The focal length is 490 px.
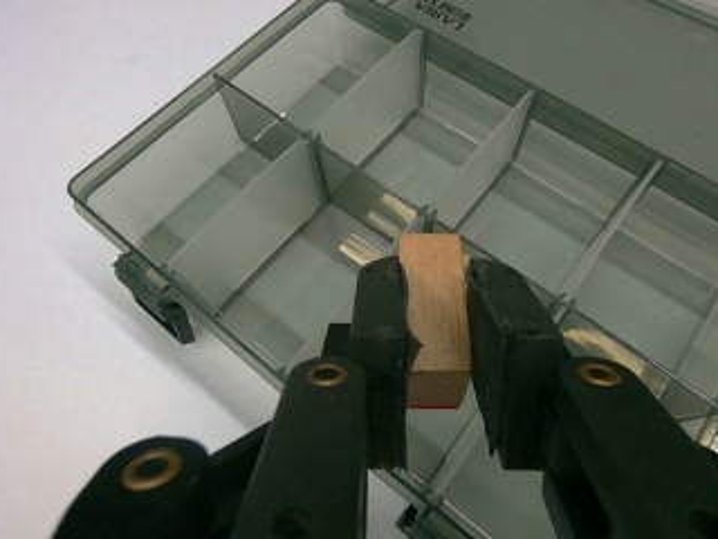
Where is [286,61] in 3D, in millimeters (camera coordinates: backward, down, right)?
(-201, -85, -29)

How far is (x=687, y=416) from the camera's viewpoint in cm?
12.8

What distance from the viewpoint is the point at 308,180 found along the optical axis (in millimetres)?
177

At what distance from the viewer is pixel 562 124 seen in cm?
17.0

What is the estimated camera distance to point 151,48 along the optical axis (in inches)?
9.62

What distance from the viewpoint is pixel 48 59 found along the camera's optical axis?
245 millimetres

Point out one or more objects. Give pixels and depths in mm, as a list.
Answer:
- wooden block [434, 304]: 89 mm

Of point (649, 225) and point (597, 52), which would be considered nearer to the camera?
point (649, 225)

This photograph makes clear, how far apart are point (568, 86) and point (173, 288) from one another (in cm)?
18.6

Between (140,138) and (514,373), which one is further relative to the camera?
(140,138)

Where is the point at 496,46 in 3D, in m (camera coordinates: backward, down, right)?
(-0.226, -0.106, 0.066)

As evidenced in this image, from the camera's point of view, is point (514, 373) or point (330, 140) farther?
point (330, 140)

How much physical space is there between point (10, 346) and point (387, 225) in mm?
143

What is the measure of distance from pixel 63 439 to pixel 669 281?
0.22 metres

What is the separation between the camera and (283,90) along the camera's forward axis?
8.30 inches

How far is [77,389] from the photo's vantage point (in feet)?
0.57

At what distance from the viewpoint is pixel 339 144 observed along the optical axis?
0.597 ft

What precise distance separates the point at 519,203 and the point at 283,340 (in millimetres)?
106
